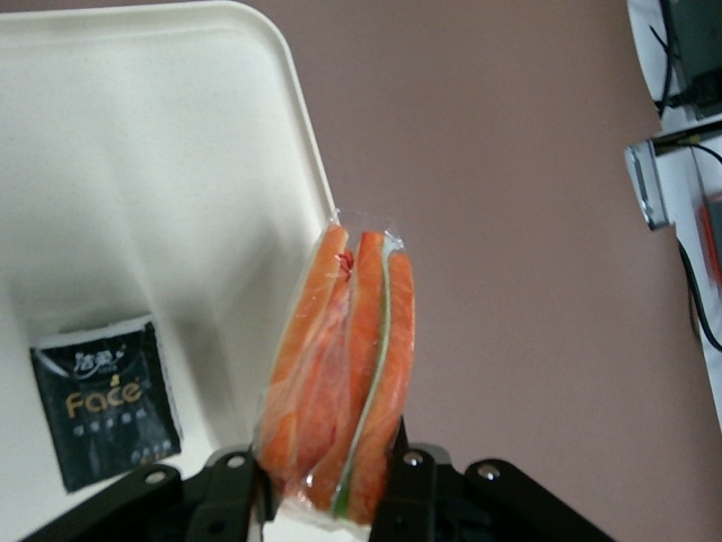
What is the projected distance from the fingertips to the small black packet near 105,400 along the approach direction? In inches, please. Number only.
2.1
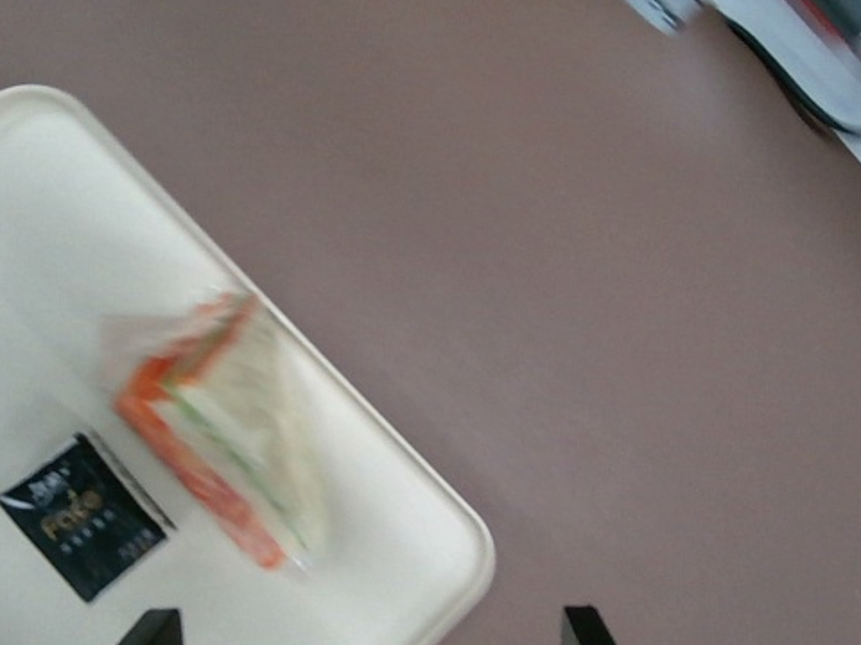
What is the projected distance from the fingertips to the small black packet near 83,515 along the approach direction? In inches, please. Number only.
7.5
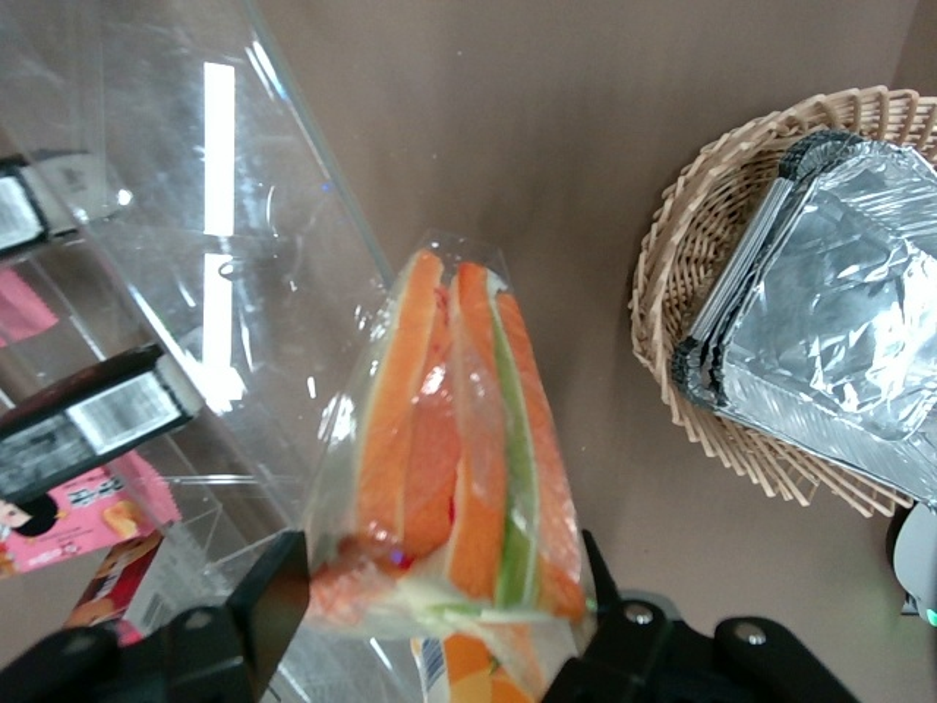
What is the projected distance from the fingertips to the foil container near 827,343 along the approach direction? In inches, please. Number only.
7.9
